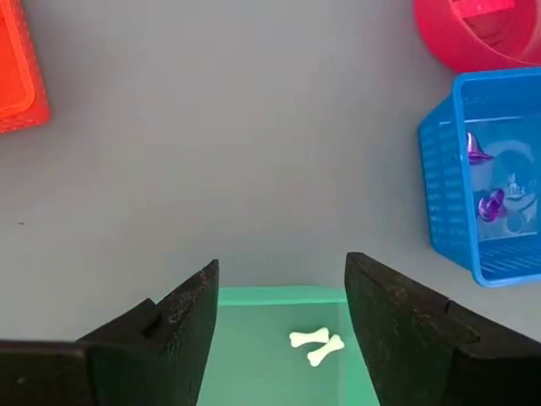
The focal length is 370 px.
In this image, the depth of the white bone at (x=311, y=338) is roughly 0.236 m.
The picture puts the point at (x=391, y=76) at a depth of 0.256 m.
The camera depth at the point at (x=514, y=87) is 0.219 m.
